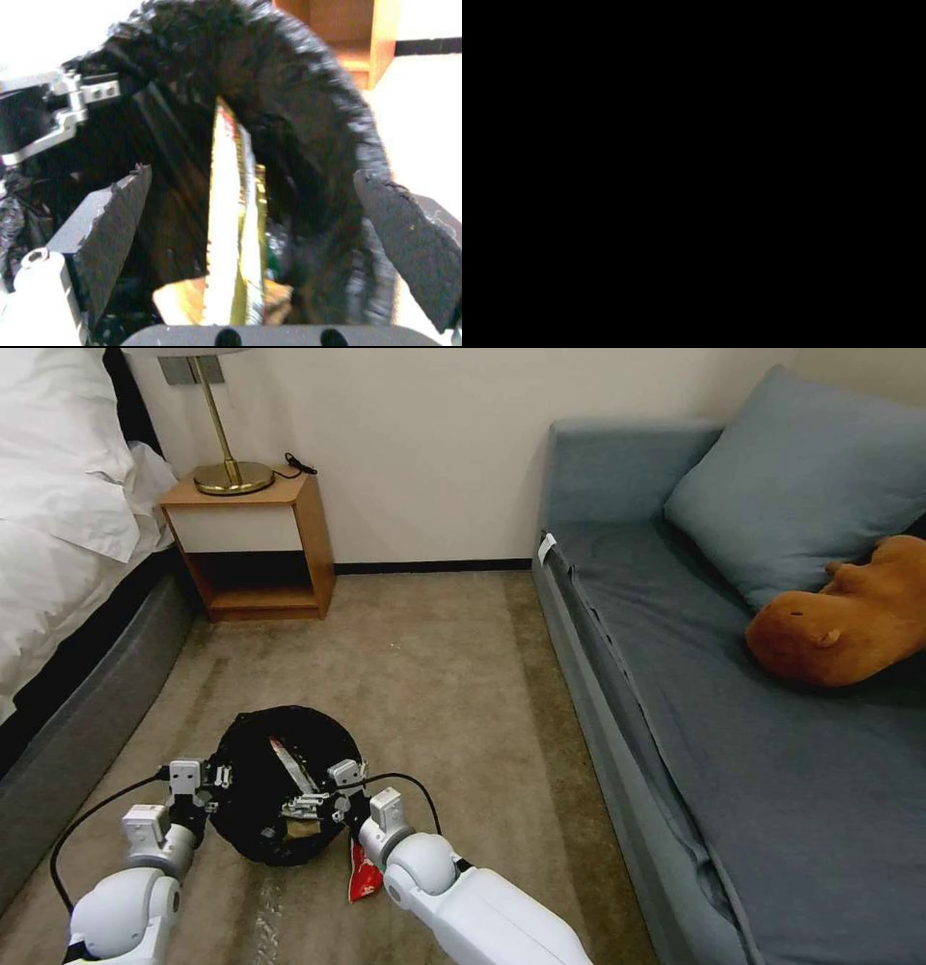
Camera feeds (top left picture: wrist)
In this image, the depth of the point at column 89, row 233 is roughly 75 millimetres.
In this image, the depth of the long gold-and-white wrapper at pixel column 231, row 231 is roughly 198 millimetres.
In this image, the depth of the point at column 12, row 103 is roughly 142 millimetres.
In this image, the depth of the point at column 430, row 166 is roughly 535 millimetres.
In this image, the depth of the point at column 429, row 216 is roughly 81 millimetres.
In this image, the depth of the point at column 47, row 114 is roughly 162 millimetres.
